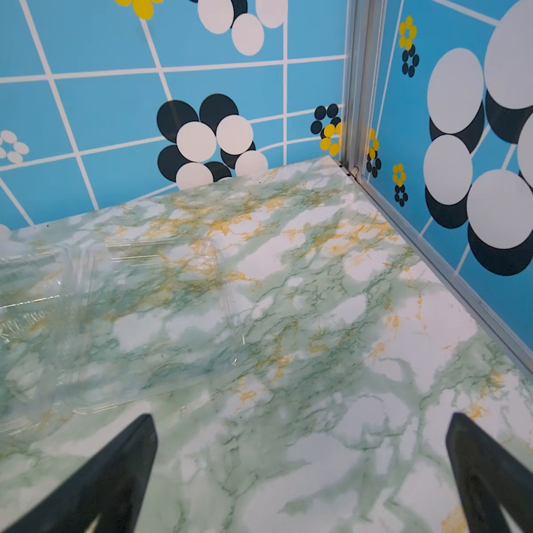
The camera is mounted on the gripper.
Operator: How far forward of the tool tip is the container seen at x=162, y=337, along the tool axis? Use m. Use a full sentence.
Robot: The remaining forward travel before the fingers are even with the container seen at x=162, y=337 is 0.156 meters.
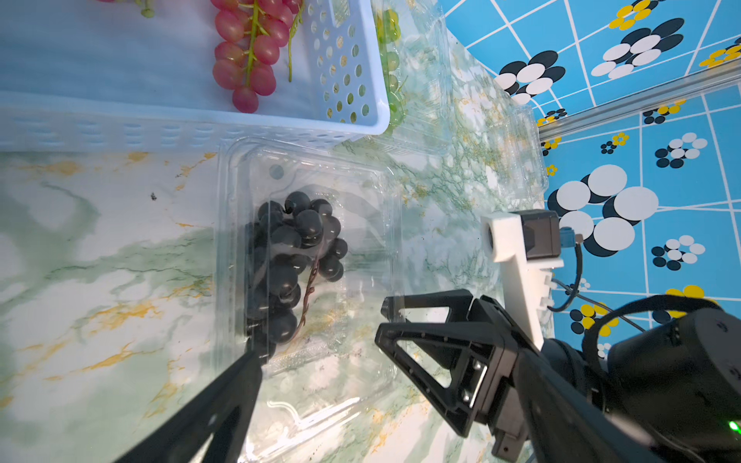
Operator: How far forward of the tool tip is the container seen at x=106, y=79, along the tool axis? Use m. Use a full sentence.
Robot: The remaining forward travel before the fingers are even with the container seen at x=106, y=79 is 0.114 meters.
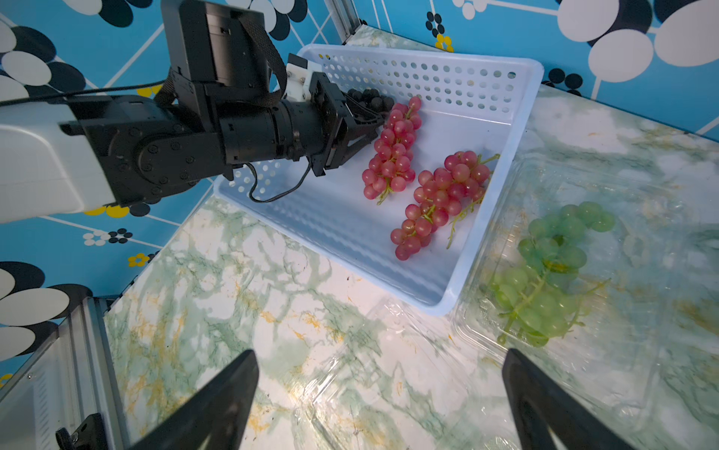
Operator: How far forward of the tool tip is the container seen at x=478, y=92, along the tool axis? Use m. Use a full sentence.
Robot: The remaining forward travel before the fingers are even with the container seen at x=478, y=92 is 0.277 meters.
